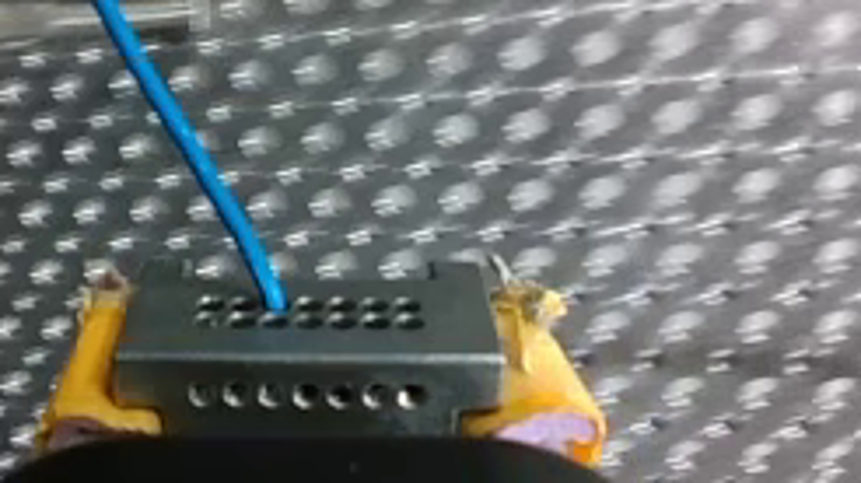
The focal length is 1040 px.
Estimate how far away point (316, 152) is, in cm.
31.6
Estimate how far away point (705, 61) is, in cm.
28.1
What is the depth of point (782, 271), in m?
0.290
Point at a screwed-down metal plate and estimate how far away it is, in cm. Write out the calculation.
Location: (372, 362)
Edge pixels: (116, 353), (498, 348)
Span in the image = sqrt((498 - 116)^2 + (353 - 348)^2) = 382 px
Actual span ≈ 4.2 cm
Distance from the camera = focal length * actual span / span in the image = 1040 * 4.2 / 382 = 11.4 cm
